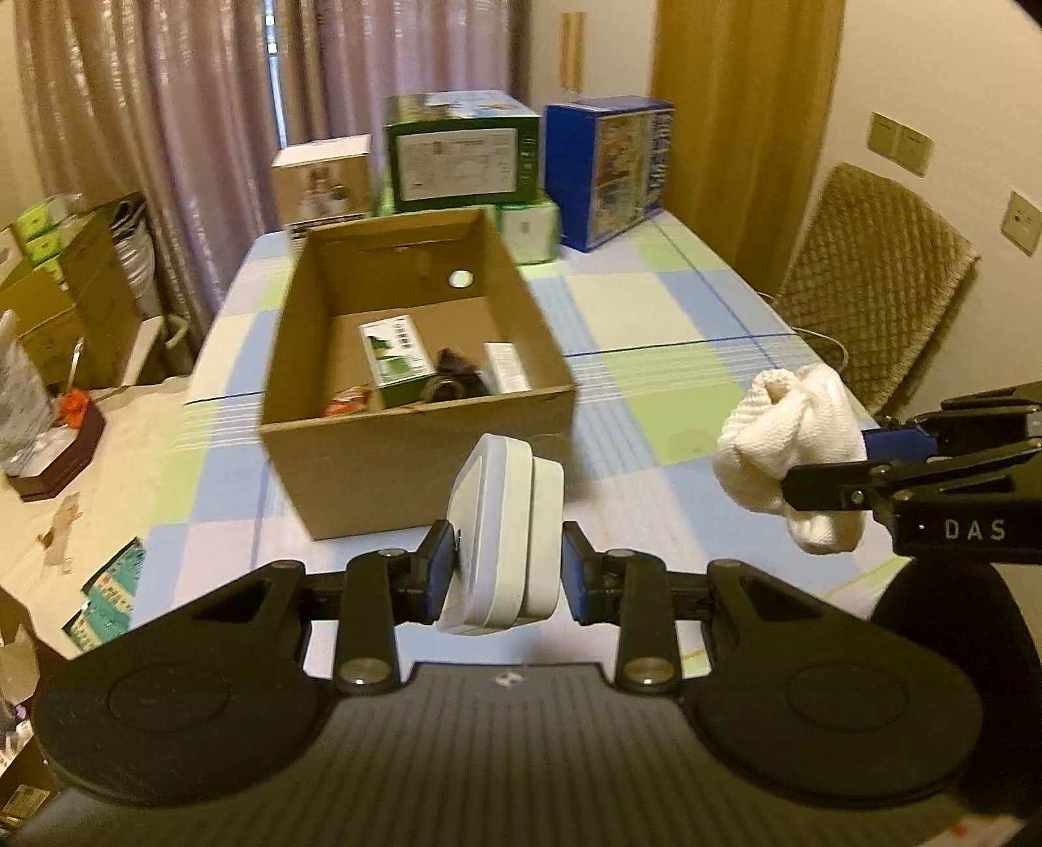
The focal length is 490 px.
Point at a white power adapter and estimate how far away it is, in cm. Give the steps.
Pixel: (508, 495)
Edge pixels: (496, 631), (513, 439)
Apparent size = √((513 − 496)² + (631 − 439)²) = 193 px
Physical size ≈ 5.7 cm
Distance = focal length × physical size / apparent size = 490 × 5.7 / 193 = 14.5 cm
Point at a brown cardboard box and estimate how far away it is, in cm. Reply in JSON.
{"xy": [378, 468], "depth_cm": 32.0}
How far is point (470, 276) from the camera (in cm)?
59.9
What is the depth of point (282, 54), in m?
1.056
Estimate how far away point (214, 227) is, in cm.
138.9
